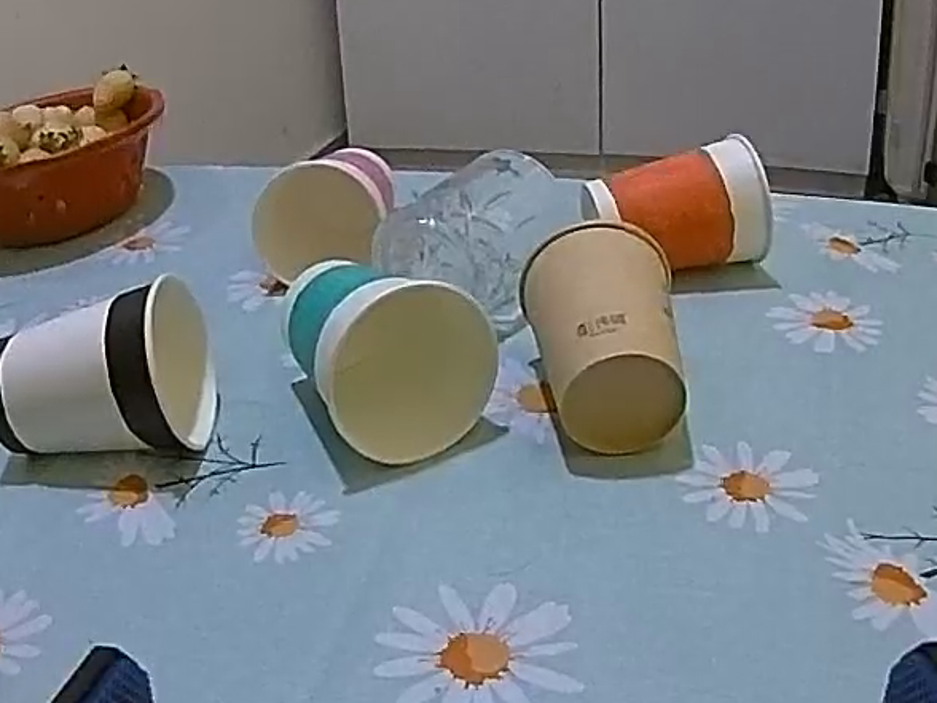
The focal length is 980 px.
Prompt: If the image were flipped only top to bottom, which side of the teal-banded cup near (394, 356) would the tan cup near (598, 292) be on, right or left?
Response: right

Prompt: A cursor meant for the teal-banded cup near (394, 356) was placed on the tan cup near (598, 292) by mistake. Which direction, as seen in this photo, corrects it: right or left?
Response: left

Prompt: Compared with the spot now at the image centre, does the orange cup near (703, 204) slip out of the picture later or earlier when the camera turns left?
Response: earlier

